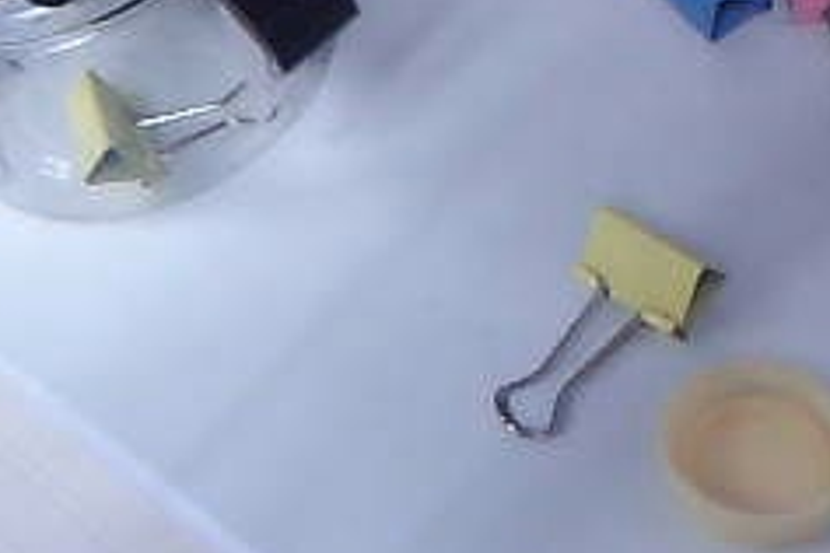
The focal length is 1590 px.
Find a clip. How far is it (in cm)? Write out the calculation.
Position in the image: (632, 267)
Edges: (552, 435), (661, 239)
Apparent span = √((661 − 552)² + (435 − 239)²) = 224 px
Physical span ≈ 4.3 cm
Depth = focal length × physical span ÷ apparent span = 1590 × 4.3 ÷ 224 = 30.5 cm
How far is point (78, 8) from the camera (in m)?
0.32
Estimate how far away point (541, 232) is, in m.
0.33
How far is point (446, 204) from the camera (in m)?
0.34
